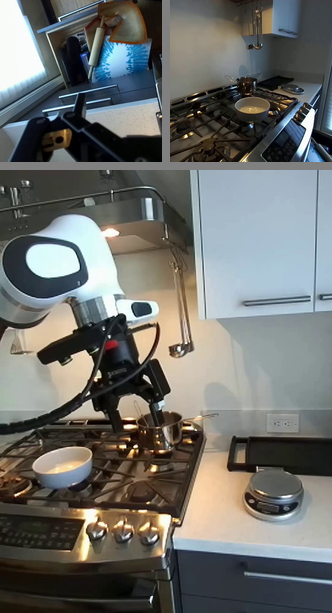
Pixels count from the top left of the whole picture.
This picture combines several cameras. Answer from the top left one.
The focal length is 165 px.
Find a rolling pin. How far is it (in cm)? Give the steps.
Pixel: (96, 46)
Endpoints: (88, 80), (104, 16)
Apparent size = √((104 - 88)² + (80 - 16)²) = 66 px
Actual size ≈ 46.9 cm
Distance from the camera = focal length × actual size / apparent size = 165 × 46.9 / 66 = 117.2 cm
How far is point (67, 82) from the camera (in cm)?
122.6
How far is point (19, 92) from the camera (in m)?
1.03
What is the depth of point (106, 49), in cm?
113.9
